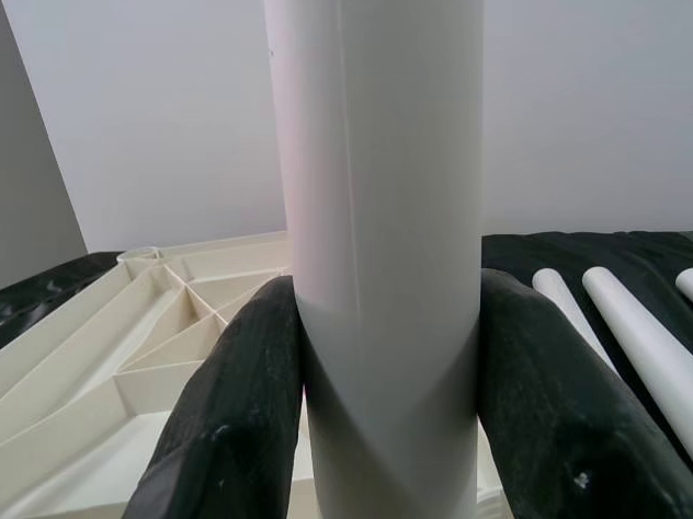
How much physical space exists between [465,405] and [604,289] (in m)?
0.35

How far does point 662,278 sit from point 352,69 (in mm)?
486

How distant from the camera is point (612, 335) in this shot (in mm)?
337

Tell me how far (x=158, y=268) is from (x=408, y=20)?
530mm

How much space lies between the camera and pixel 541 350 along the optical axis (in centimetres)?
6.3

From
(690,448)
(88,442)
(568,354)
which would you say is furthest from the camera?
(88,442)

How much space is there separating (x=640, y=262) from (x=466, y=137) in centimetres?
50.3

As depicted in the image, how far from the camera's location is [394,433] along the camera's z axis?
0.248 feet

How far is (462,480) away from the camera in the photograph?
0.269 ft

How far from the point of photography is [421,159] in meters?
0.07

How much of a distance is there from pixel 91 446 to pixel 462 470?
0.932ft

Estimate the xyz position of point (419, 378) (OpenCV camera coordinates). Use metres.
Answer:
(0.012, 0.020, 0.073)

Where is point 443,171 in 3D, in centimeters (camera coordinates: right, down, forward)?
(1.5, -1.3, 6.7)

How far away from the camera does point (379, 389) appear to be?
74 millimetres

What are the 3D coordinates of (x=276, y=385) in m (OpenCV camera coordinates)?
(-0.010, 0.018, 0.064)

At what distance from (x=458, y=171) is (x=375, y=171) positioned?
1.3 centimetres

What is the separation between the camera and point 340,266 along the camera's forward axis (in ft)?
0.23

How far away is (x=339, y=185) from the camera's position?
0.07m

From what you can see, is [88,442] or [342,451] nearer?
[342,451]

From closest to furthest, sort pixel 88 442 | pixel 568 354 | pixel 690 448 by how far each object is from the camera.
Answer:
1. pixel 568 354
2. pixel 690 448
3. pixel 88 442

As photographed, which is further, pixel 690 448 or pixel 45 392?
pixel 45 392

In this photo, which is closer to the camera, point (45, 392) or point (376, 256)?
point (376, 256)

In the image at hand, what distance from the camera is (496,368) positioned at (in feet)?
0.24
